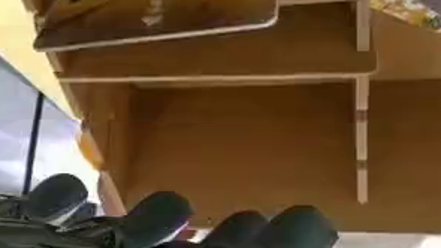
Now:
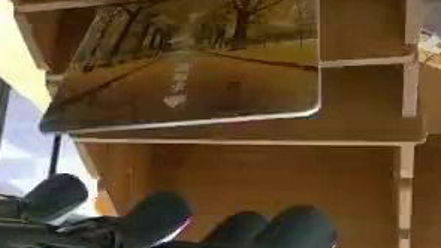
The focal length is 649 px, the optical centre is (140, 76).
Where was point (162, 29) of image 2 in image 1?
out of view
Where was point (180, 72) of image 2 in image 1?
out of view
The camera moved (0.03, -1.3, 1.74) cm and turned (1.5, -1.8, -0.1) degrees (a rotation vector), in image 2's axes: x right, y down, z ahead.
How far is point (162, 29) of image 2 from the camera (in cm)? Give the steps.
Match in image 1: out of view, so can't triangulate
Depth by eye ≈ 14.7 cm
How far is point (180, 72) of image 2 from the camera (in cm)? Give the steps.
Match in image 1: out of view, so can't triangulate
Depth by eye ≈ 13.0 cm
